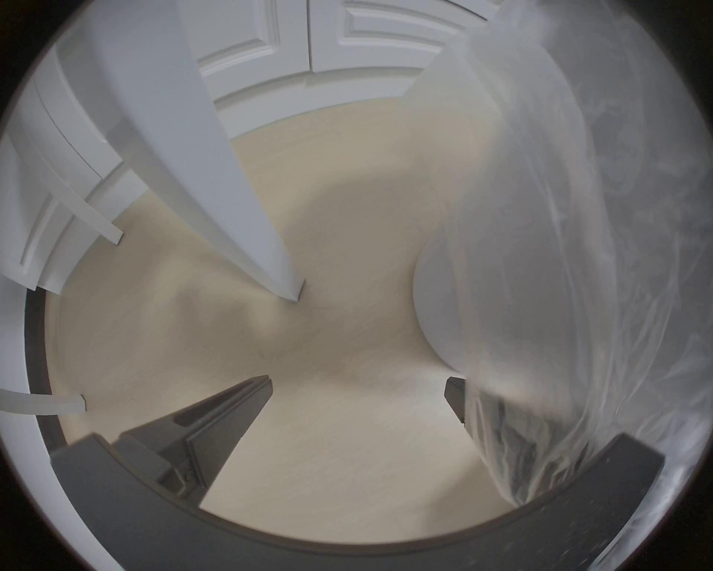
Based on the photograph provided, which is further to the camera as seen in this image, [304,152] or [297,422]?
[304,152]

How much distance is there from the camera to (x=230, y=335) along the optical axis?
17.5 cm

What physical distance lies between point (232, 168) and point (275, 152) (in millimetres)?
279

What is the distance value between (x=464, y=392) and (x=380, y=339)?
0.116m

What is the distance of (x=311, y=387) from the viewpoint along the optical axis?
0.168 meters

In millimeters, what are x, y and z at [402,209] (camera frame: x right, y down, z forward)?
(60, -99, 236)

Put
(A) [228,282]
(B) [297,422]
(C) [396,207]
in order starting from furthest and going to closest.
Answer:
(C) [396,207], (A) [228,282], (B) [297,422]

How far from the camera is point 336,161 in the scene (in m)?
0.254

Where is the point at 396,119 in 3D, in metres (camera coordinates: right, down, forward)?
(0.079, -0.329, 0.303)

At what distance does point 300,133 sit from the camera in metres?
0.272

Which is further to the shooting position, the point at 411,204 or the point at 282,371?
the point at 411,204

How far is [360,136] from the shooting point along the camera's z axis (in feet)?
0.908

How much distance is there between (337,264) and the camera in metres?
0.206

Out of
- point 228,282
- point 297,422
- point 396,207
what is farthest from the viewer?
point 396,207

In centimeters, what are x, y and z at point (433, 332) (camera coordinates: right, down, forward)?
(7.3, 4.4, 17.2)

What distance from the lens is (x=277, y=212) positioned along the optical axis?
0.220m

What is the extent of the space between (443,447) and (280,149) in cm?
46.0

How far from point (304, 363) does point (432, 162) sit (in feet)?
1.132

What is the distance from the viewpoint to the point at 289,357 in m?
0.174

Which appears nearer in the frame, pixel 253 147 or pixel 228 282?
pixel 228 282

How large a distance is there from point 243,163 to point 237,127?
0.098 meters

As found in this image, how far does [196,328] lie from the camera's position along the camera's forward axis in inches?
6.80

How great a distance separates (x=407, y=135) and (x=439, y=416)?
0.426 metres
